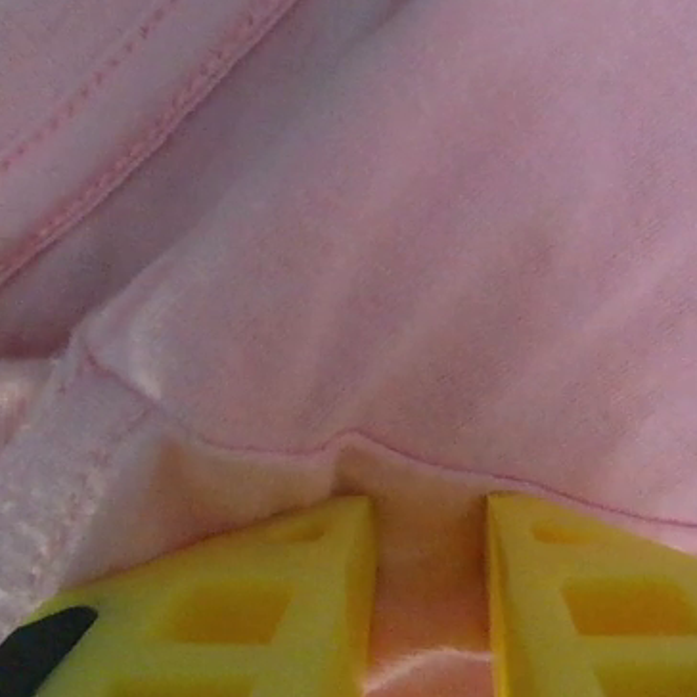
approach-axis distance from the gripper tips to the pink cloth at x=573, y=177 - 1.3 cm
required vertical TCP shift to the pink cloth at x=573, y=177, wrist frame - up by 4.3 cm
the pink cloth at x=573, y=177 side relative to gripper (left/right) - right
